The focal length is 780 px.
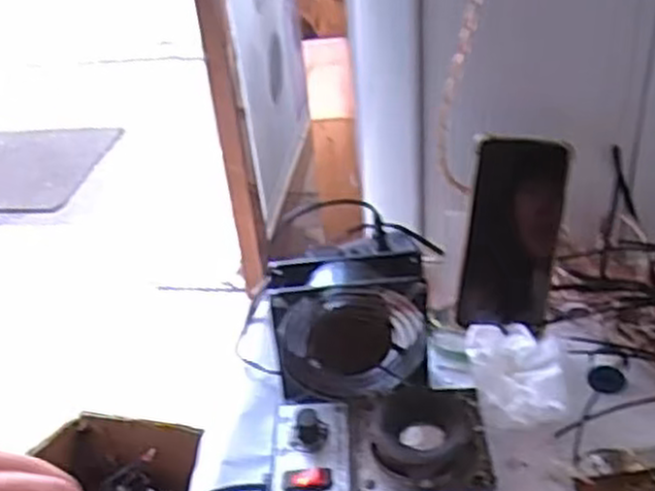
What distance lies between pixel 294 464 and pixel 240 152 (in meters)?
0.91

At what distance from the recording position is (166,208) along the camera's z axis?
178.8 cm

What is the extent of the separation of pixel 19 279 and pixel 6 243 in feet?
0.49

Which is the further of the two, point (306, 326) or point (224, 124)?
point (224, 124)

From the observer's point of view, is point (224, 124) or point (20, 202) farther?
point (20, 202)

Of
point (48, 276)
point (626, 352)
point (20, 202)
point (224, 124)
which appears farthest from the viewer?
point (20, 202)

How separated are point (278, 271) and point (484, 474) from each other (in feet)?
0.68

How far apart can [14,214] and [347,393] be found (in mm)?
1516

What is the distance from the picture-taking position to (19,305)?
163.2cm

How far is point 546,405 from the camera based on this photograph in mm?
540

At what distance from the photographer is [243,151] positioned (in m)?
1.39

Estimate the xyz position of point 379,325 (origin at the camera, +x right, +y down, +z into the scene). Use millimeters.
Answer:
(41, 62, 602)

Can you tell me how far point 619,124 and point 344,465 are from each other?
0.38 metres

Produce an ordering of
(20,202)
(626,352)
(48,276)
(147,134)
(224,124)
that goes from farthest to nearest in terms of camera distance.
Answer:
(147,134) > (20,202) > (48,276) > (224,124) > (626,352)

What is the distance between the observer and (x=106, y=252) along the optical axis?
1.70 metres

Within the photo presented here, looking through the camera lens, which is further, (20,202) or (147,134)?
(147,134)

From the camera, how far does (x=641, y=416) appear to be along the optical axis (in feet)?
1.91

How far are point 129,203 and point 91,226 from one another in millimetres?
104

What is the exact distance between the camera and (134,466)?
796mm

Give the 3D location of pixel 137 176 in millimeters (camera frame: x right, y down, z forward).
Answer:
(-468, -171, 1923)

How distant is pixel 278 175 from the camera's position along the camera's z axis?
1.65 meters

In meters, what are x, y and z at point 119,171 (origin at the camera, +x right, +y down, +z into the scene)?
(-0.521, -0.186, 1.965)

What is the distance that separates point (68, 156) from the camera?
2.04 meters
